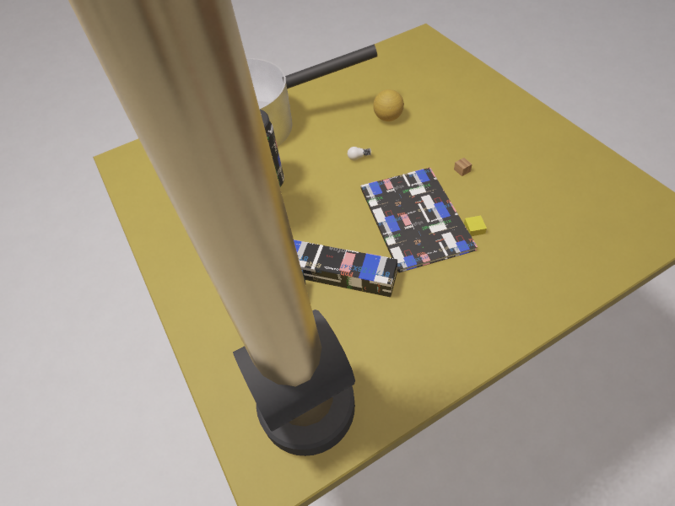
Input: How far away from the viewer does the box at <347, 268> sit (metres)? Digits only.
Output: 0.683
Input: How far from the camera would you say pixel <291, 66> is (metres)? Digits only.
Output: 2.194
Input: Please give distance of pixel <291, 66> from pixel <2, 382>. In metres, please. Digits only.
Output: 1.632
